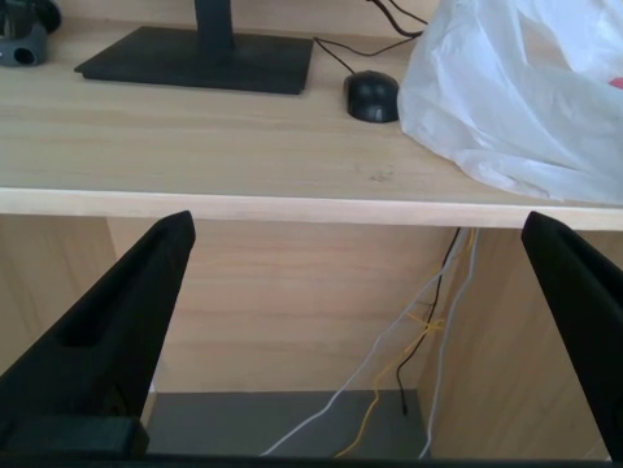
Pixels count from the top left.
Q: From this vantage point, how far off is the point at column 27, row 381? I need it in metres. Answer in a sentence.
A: The depth is 0.071 m.
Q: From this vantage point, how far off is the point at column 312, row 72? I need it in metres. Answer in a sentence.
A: The depth is 0.498 m.
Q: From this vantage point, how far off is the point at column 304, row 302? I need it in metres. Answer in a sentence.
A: The depth is 0.976 m.
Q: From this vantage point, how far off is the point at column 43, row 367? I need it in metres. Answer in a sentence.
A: The depth is 0.075 m.
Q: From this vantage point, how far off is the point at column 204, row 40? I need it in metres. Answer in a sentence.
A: The depth is 0.499 m.
